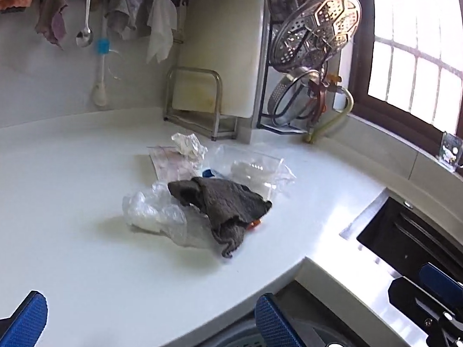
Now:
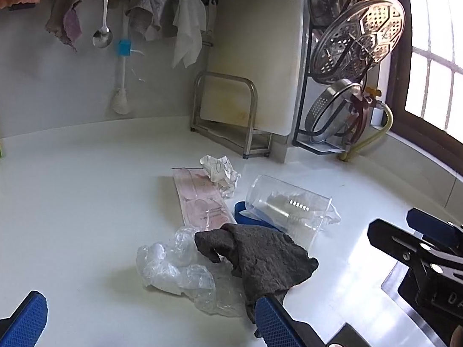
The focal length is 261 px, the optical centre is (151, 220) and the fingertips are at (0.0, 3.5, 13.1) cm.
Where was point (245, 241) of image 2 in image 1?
[208, 186]
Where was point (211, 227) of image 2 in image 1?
[181, 180]
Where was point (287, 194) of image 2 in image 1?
[248, 161]
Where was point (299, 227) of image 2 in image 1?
[260, 187]
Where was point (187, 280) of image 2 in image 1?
[163, 216]
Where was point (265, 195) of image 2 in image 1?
[228, 163]
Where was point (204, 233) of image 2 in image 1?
[175, 182]
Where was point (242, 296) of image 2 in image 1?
[209, 228]
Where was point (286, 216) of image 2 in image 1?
[248, 178]
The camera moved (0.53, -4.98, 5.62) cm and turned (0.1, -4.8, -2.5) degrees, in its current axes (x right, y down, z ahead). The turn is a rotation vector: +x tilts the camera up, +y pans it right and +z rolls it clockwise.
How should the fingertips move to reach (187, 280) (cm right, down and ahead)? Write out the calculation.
Same point in image 1: (163, 216)
Lens distortion: small
With the camera's turn undone = (163, 216) rotated by (-0.1, 4.8, 2.5) degrees = (185, 217)
Disparity in y = 217 − 280 = -63 px
Pixels from centre = 217 − 220 = -3 px
Depth = (focal length × move down − pixels from centre × move ahead) ÷ disparity = (261 × (-4.98) − (-3) × 5.62) ÷ (-63) = (-1299.78 − (-16.86)) ÷ (-63) = -1282.92 ÷ (-63) = 20.4 cm
Right of the camera = (x − centre x) × depth ÷ focal length = (187 − 151) × 20.4 ÷ 261 = 2.8 cm
Down from the camera = (y − centre y) × depth ÷ focal length = (280 − 220) × 20.4 ÷ 261 = 4.7 cm
Offset = (right, down, depth) − fingertips = (2.8, 4.7, 20.4) − (0.0, 3.5, 13.1) = (2.8, 1.2, 7.3) cm
Would the fingertips close on that exact spot? no
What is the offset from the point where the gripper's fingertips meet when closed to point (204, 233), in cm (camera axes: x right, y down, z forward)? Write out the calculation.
Same point in image 1: (175, 182)
Lens distortion: small
With the camera's turn undone = (175, 182) rotated by (-0.1, 4.8, 2.5) degrees = (199, 184)
Disparity in y = 184 − 233 = -49 px
Pixels from centre = 184 − 220 = -36 px
Depth = (focal length × move down − pixels from centre × move ahead) ÷ disparity = (261 × (-4.98) − (-36) × 5.62) ÷ (-49) = (-1299.78 − (-202.32)) ÷ (-49) = -1097.46 ÷ (-49) = 22.4 cm
Right of the camera = (x − centre x) × depth ÷ focal length = (204 − 151) × 22.4 ÷ 261 = 4.5 cm
Down from the camera = (y − centre y) × depth ÷ focal length = (233 − 220) × 22.4 ÷ 261 = 1.1 cm
Offset = (right, down, depth) − fingertips = (4.5, 1.1, 22.4) − (0.0, 3.5, 13.1) = (4.5, -2.4, 9.3) cm
Would the fingertips close on that exact spot? no
